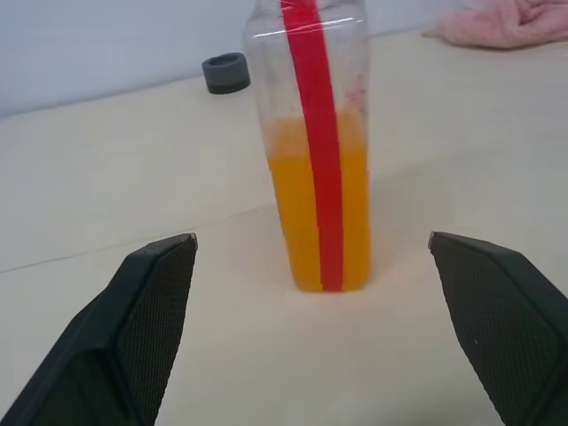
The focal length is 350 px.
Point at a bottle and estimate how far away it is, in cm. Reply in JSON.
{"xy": [306, 46], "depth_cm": 11.7}
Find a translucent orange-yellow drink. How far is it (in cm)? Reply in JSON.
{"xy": [288, 148], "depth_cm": 13.6}
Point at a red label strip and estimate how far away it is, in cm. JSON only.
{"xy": [303, 22], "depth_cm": 11.6}
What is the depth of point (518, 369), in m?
0.065
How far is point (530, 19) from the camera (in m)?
0.417
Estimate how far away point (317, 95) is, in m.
0.125
